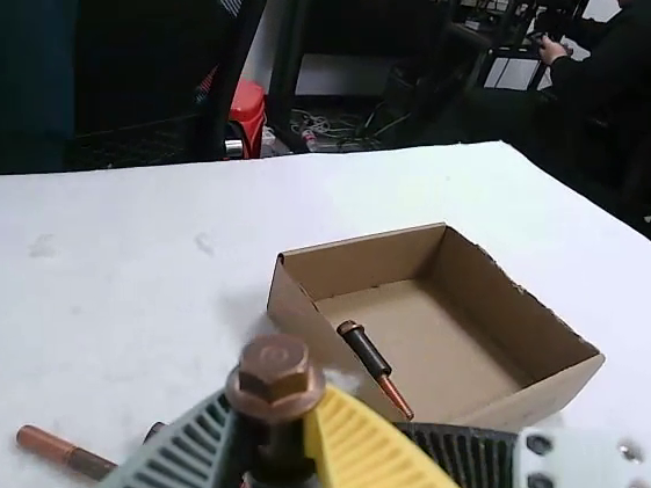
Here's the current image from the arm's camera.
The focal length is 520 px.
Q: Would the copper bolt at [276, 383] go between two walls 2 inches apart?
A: yes
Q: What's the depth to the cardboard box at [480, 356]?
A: 39.1 centimetres
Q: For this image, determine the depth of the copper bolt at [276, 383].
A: 10.9 centimetres
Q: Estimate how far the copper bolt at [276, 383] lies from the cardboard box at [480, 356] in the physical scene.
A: 31.4 centimetres
